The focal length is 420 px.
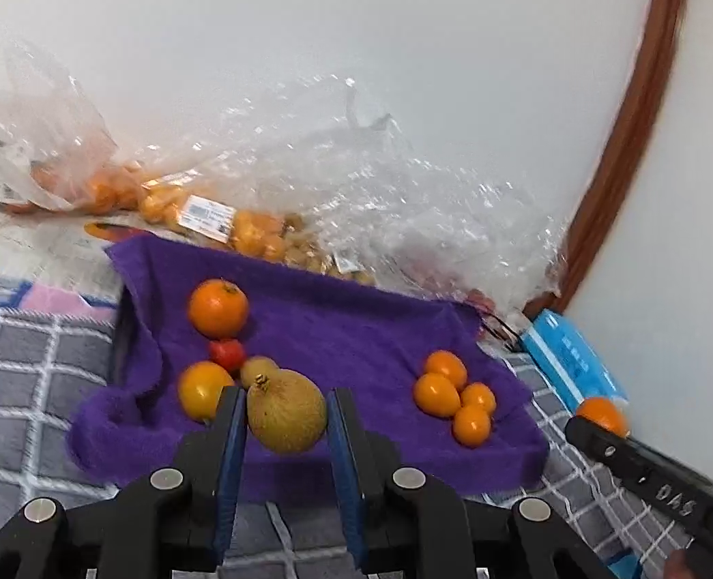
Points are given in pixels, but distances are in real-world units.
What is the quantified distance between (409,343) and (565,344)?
22.2 cm

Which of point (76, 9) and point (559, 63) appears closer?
point (76, 9)

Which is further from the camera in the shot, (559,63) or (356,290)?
(559,63)

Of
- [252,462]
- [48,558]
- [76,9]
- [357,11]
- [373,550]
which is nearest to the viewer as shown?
[48,558]

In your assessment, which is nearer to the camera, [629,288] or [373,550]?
[373,550]

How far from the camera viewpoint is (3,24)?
0.926 ft

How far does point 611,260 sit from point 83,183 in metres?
0.81

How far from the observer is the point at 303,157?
0.46m

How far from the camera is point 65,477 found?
0.14 meters

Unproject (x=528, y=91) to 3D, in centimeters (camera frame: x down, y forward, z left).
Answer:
(-30.2, 56.6, -28.0)

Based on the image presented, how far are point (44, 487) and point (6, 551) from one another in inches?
5.17

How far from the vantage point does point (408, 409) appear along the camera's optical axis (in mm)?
322

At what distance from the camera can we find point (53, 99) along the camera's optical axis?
0.752ft

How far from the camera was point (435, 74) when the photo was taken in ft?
1.67

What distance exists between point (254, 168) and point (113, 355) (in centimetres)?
28.9

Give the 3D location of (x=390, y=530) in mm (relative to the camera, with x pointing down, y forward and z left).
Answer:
(45, 70, -8)

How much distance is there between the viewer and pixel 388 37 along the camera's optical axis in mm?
464

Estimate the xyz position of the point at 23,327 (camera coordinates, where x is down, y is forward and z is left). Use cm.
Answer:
(2.4, 20.1, 20.6)

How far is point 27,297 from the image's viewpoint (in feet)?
0.73

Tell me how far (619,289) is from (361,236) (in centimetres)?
51.5

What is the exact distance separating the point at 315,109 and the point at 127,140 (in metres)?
0.22

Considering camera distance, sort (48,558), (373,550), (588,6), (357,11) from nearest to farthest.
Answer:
1. (48,558)
2. (373,550)
3. (357,11)
4. (588,6)

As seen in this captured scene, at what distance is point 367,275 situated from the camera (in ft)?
1.54
